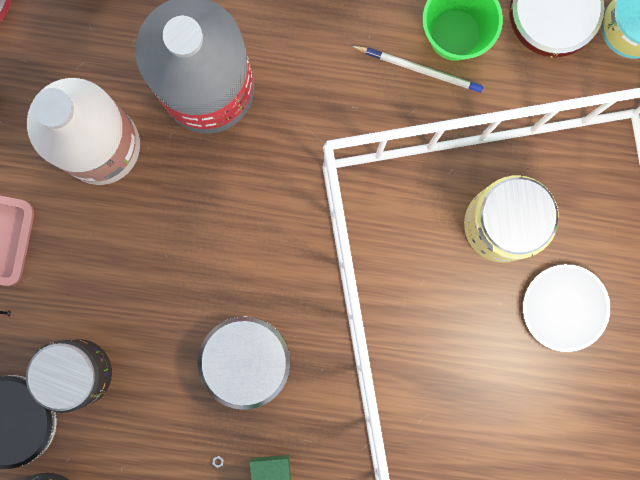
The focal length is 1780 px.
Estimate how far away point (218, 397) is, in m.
1.627
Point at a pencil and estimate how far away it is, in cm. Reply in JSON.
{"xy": [421, 69], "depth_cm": 166.8}
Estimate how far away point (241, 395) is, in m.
1.626
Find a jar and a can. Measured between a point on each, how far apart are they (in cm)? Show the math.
Jar: pixel (68, 375), depth ~ 153.5 cm
Can: pixel (244, 362), depth ~ 162.8 cm
Difference across the image ~ 14.8 cm
Depth difference = 162.8 - 153.5 = 9.3 cm
Straight-line distance = sqrt(difference across the image**2 + depth difference**2) = sqrt(14.8**2 + 9.3**2) = 17.5 cm
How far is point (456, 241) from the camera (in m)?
1.668
